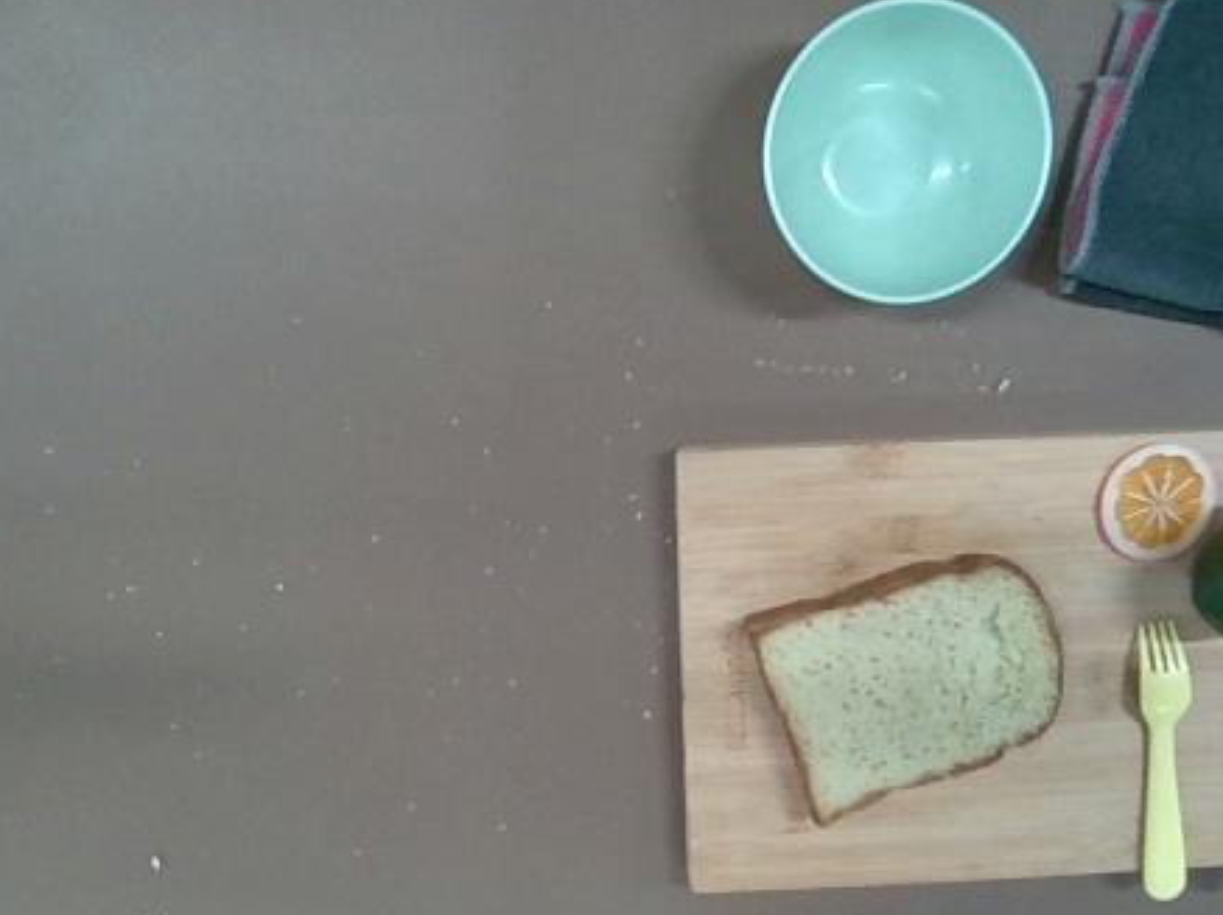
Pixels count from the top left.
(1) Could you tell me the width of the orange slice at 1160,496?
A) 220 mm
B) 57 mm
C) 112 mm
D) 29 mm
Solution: B) 57 mm
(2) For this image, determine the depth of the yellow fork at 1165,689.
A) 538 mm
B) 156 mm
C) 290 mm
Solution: A) 538 mm
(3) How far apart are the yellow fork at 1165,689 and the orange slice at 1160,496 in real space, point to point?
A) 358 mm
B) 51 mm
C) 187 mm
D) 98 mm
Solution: D) 98 mm
